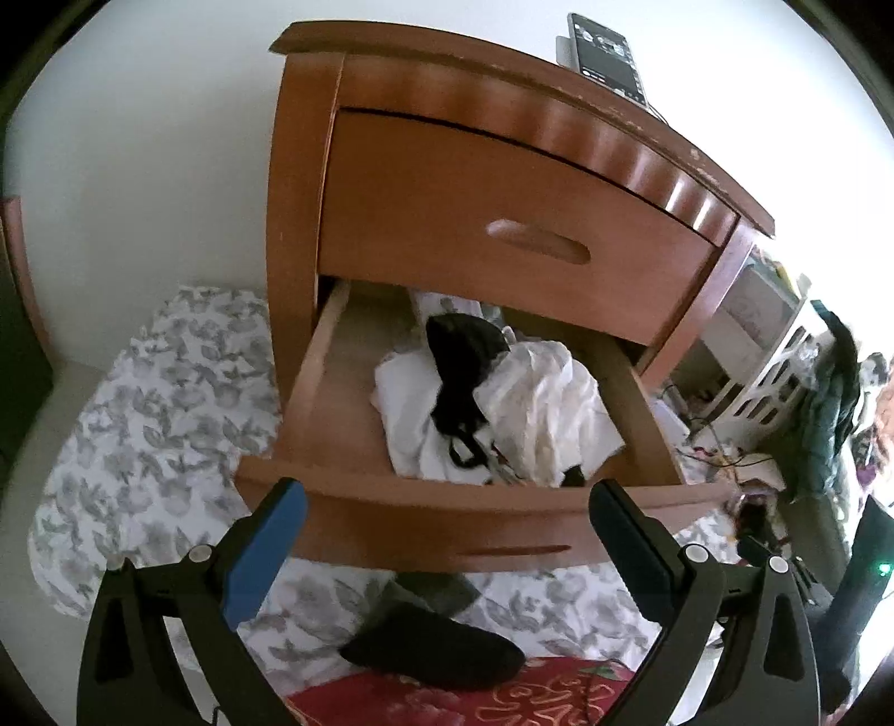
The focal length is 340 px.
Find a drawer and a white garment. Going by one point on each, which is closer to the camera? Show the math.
Drawer: at (426, 205), depth ~ 24.5 cm
White garment: at (541, 404), depth ~ 27.2 cm
Depths: 24.5 < 27.2
Answer: drawer
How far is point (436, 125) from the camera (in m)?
0.20
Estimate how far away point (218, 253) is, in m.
0.61
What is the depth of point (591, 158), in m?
0.21
